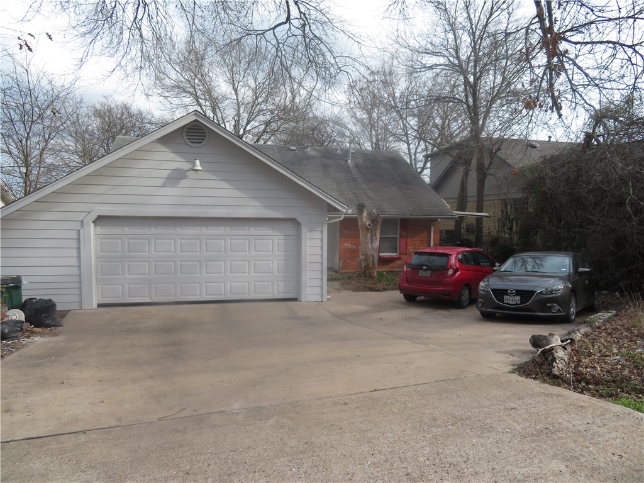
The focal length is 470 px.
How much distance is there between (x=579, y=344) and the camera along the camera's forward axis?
734cm

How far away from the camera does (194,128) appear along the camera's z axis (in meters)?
11.6

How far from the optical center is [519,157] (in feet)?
70.1

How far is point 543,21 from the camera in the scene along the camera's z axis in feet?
28.6

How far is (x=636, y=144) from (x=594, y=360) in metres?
8.03

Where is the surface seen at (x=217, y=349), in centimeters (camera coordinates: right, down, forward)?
(-169, 176, 766)

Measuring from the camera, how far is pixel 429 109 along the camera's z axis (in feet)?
65.9

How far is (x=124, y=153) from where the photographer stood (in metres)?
11.0

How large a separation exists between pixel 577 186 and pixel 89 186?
13.2m

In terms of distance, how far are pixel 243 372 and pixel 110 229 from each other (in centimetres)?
669

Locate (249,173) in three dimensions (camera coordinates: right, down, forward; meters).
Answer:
(-1.86, -1.74, 12.05)

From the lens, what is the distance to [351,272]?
1898 centimetres

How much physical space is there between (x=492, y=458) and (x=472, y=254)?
9905 millimetres

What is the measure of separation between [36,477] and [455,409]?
3.82 metres

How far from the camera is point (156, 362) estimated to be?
6953 millimetres

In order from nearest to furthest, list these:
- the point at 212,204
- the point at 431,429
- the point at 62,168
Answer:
the point at 431,429 < the point at 212,204 < the point at 62,168

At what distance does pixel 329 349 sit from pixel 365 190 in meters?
13.1

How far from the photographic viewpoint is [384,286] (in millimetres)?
15648

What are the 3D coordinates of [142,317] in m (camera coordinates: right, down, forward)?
(-3.91, 1.66, 10.27)

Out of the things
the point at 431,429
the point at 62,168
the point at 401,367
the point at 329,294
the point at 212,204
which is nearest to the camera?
the point at 431,429

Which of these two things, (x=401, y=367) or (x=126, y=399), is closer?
(x=126, y=399)

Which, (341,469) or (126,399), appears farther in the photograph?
(126,399)

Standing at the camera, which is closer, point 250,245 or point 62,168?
point 250,245
